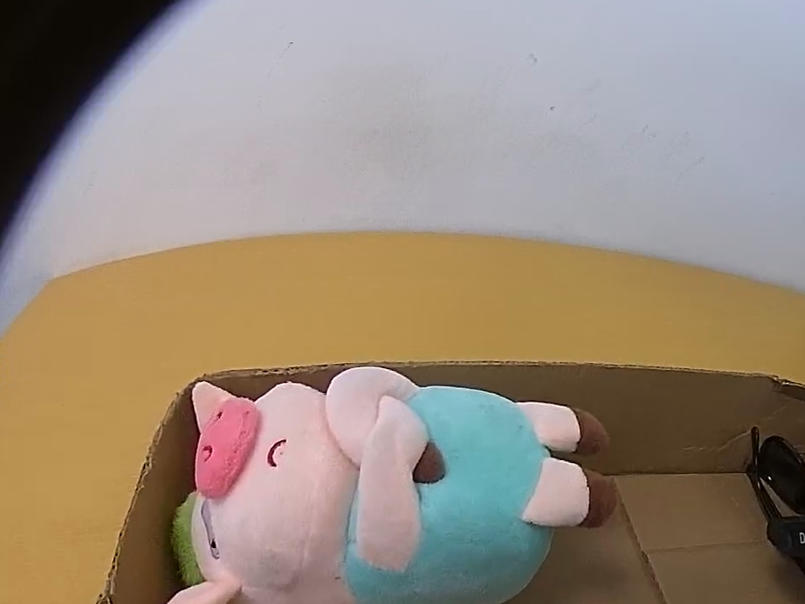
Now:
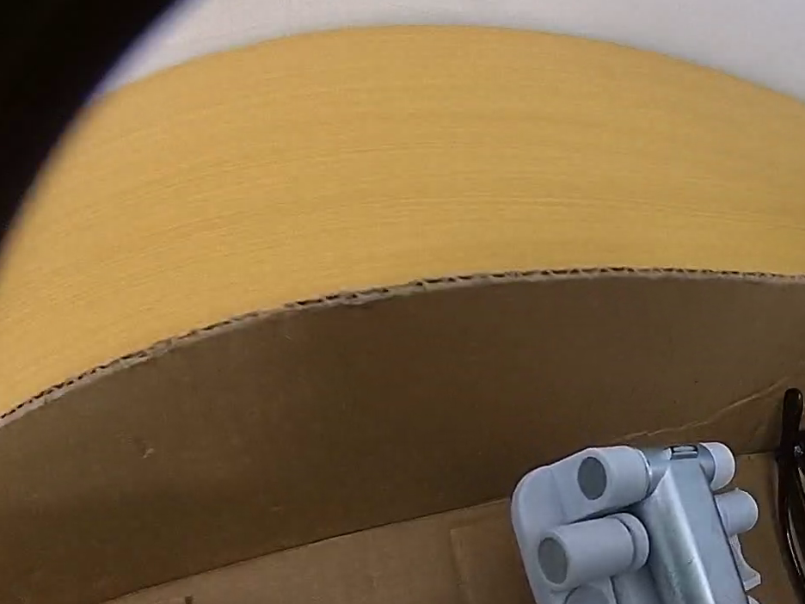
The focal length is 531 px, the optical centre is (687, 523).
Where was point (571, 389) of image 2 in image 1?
[670, 419]
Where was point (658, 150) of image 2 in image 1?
[689, 336]
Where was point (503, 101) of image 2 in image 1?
[597, 306]
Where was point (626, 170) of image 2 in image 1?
[673, 349]
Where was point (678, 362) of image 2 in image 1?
[708, 412]
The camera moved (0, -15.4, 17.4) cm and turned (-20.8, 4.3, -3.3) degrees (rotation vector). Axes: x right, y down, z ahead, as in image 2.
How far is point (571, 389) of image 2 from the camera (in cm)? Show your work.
Match in image 1: (670, 419)
Lens distortion: small
Corrected for the turn = (670, 419) rotated by (20.8, -4.3, 3.3) degrees = (637, 189)
Parallax in y = 189 - 389 = -200 px
Pixels from centre = 189 - 523 = -334 px
Depth = (focal length * move down - pixels from centre * move ahead) / parallax = (531 * (-15.4) - (-334) * 17.4) / (-200) = (-8177.4 - (-5811.6)) / (-200) = -2365.8 / (-200) = 11.8 cm
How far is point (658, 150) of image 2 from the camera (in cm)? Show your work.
Match in image 1: (689, 336)
Lens distortion: too large to triangulate
Depth ≈ 28.1 cm
